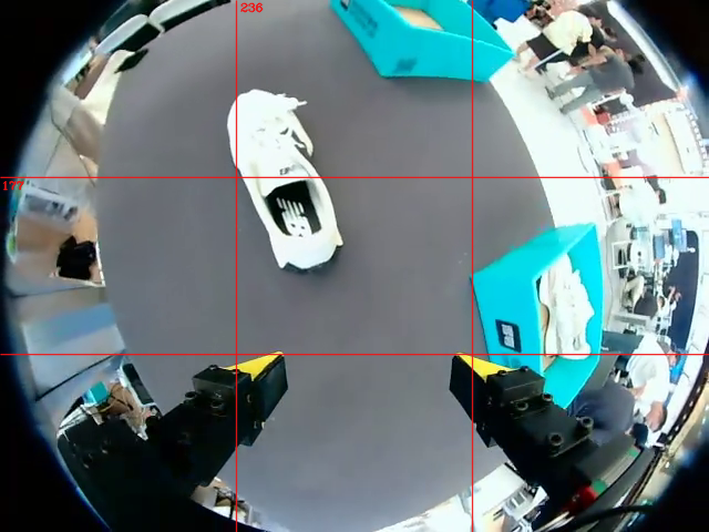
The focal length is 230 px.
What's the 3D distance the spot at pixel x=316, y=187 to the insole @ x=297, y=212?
4.9 cm
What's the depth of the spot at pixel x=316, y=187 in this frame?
24.6 cm
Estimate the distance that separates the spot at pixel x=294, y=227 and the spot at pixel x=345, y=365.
21.3 cm
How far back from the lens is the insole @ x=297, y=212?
27.8 cm
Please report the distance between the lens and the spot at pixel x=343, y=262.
33.0 cm
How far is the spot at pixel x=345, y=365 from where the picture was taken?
33.4 cm
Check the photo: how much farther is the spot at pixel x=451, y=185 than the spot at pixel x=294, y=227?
9.4 cm
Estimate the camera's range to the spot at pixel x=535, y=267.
27.5 cm
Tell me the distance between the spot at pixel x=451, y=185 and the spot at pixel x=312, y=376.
38.8 cm
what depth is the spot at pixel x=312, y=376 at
32.2 cm
